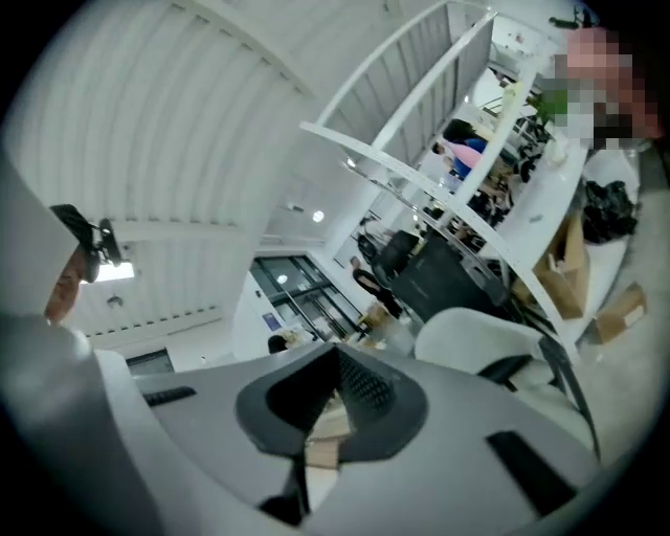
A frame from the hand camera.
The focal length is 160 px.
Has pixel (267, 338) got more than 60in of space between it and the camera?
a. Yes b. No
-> a
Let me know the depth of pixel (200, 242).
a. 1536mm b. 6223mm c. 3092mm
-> a
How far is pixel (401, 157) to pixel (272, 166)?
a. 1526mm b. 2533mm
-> a
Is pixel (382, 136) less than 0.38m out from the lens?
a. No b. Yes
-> a
